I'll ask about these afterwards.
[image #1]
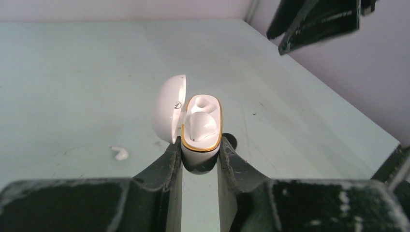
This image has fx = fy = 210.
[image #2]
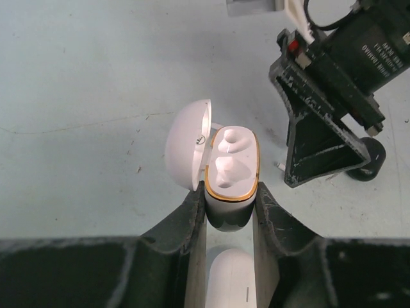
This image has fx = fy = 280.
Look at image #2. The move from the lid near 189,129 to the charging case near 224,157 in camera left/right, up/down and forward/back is 1.3 cm to the right, 1.1 cm down and 0.4 cm forward.
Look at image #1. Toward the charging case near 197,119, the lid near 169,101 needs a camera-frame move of 1.4 cm to the right, 0.9 cm down and 0.2 cm forward.
